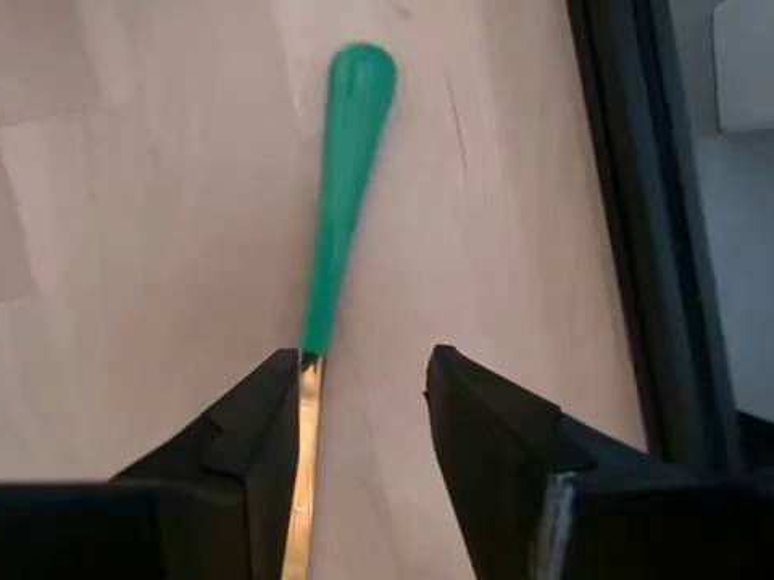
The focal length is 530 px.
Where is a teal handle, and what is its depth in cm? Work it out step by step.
Pixel: (363, 74)
Edge pixels: (329, 343), (367, 44)
Span in pixels = √((367 - 329)² + (343 - 44)²) = 301 px
Real span ≈ 10.1 cm
Distance from the camera = focal length × real span / span in pixels = 530 × 10.1 / 301 = 17.8 cm
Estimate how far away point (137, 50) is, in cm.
17.0
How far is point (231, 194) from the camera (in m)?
0.174
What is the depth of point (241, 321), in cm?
17.6
